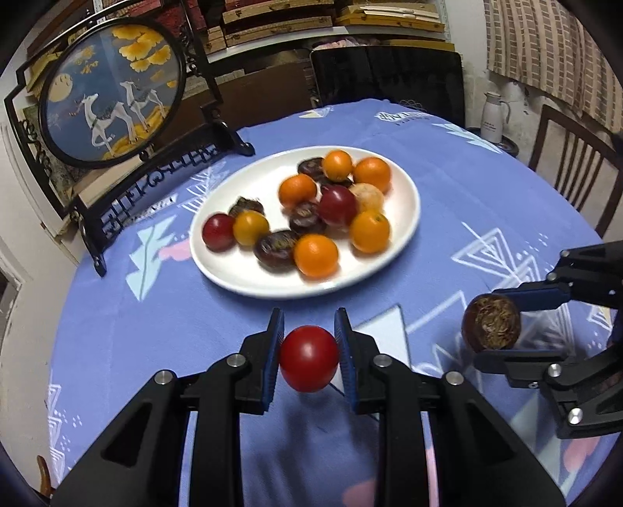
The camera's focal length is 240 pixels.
Can you tell me which is farther away, pixel (485, 252) or pixel (172, 285)? Tell me briefly.
Of pixel (485, 252) and pixel (172, 285), the more remote from the camera is pixel (172, 285).
With pixel (371, 381) as zero, what's the depth of pixel (382, 321)? Tell me briefly.
The front-to-back separation from pixel (371, 381) back to pixel (382, 321) is 10.8 cm.
depth from camera for pixel (263, 349)
Tell me briefly.
Pixel (263, 349) is at a depth of 8.9 cm.
Pixel (250, 110) vs pixel (317, 288): is the first one nearer the camera?
no
Based on this photo, what's the distance between pixel (263, 349) and pixel (172, 285)? Tell me briefly.
In the real scene, pixel (263, 349) and pixel (172, 285) are separated by 21.3 cm, point to point.
how far is it pixel (382, 321) to pixel (371, 381)
Tell me briefly.
In the real scene, pixel (382, 321) and pixel (371, 381) are separated by 11.5 cm, point to point.
